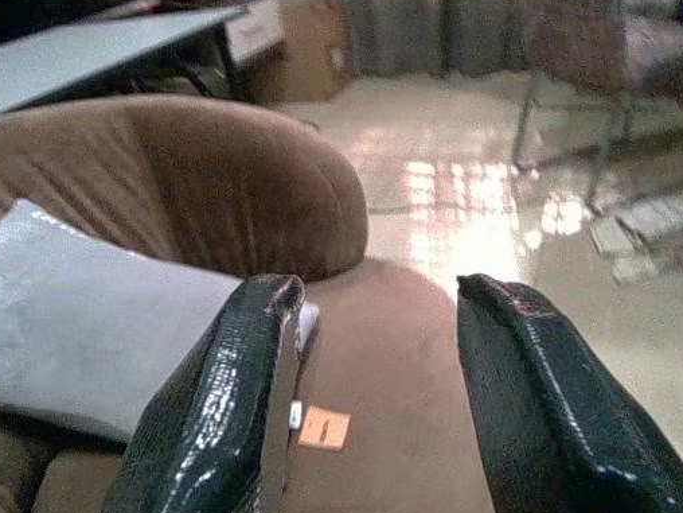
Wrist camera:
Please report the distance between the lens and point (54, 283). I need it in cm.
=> roughly 57.5 centimetres
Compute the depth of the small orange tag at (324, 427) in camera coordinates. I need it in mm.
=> roughly 592 millimetres
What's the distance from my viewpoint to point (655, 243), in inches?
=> roughly 51.3 inches
